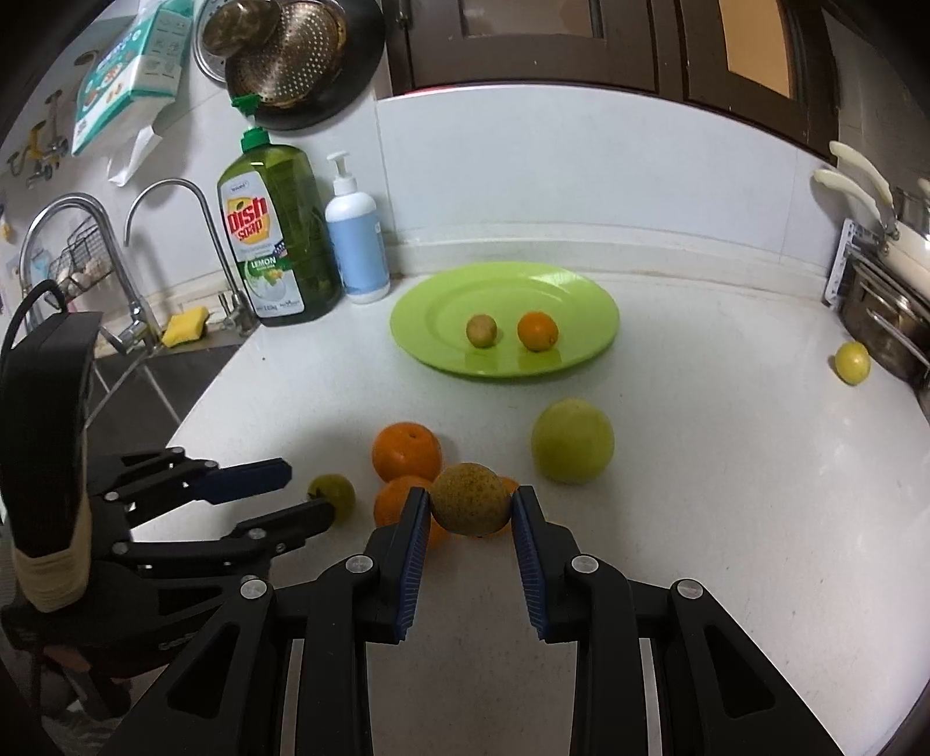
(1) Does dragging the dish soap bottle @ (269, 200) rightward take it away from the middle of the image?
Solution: no
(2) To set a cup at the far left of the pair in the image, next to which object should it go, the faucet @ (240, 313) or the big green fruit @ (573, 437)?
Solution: the faucet
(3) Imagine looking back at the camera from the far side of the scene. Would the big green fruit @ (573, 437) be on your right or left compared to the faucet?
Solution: left
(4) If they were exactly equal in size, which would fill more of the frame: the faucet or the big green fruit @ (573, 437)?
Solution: the big green fruit
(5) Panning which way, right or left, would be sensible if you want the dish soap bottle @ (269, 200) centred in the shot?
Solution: left
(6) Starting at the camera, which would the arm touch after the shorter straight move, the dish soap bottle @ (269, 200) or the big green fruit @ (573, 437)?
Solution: the big green fruit
